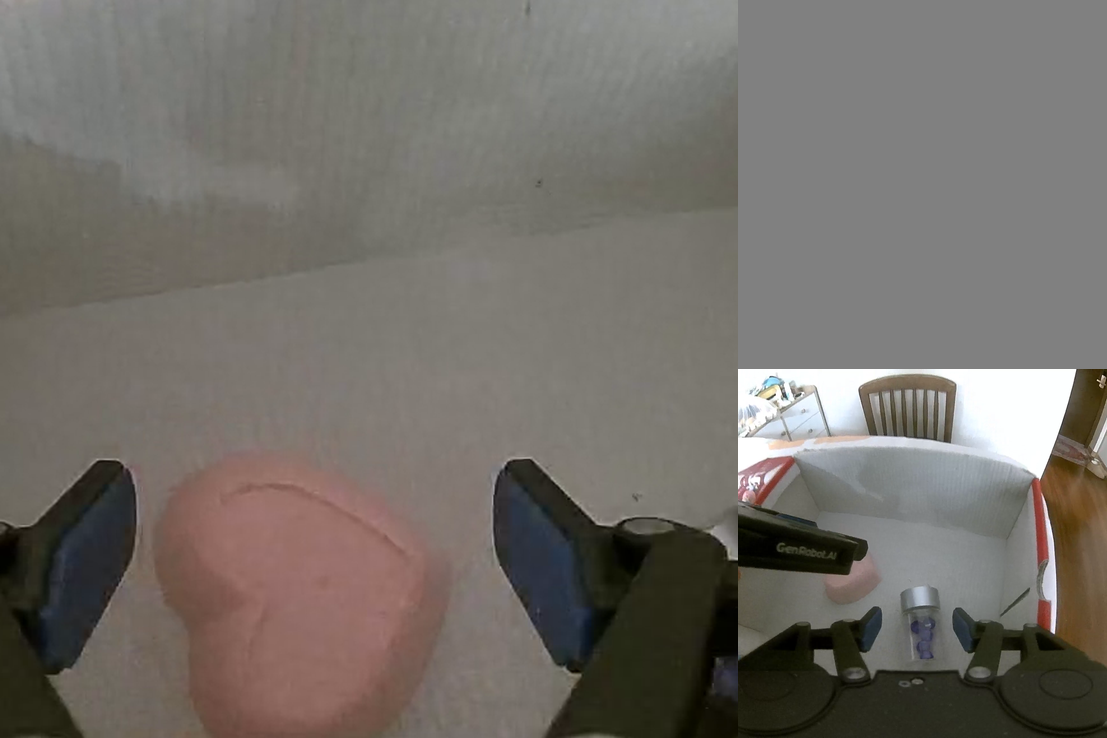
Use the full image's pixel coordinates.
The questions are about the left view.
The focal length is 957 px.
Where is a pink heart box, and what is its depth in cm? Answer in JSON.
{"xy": [304, 616], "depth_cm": 19.5}
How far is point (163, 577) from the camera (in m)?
0.21
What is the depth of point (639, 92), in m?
0.23
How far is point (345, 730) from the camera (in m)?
0.18
